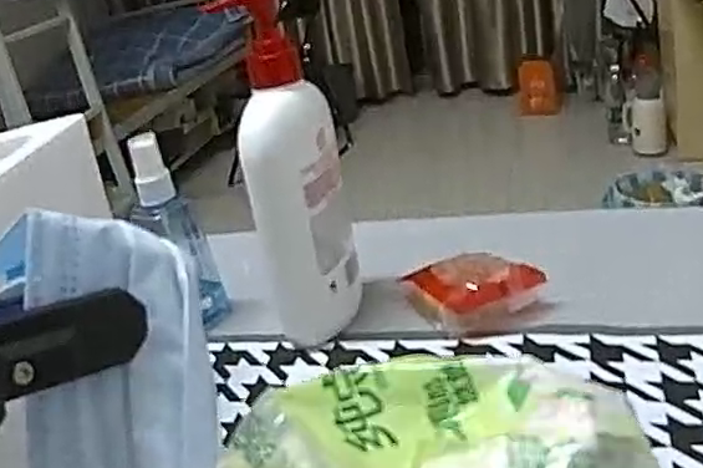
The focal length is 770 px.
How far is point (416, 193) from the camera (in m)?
2.676
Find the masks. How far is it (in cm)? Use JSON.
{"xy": [111, 398], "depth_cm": 17.0}
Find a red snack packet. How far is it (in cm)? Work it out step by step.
Pixel: (478, 286)
Endpoints: (418, 309), (539, 268)
Size in the image = √((539 − 418)² + (309 − 268)²) = 128 px
Actual size ≈ 7.3 cm
Distance from the camera = focal length × actual size / size in the image = 770 × 7.3 / 128 = 43.9 cm
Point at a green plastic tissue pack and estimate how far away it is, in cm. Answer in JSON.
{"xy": [434, 461], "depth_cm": 11.7}
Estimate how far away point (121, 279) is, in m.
0.175
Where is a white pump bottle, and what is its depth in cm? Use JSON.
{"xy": [297, 199], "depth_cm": 39.1}
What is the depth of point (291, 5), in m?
2.696
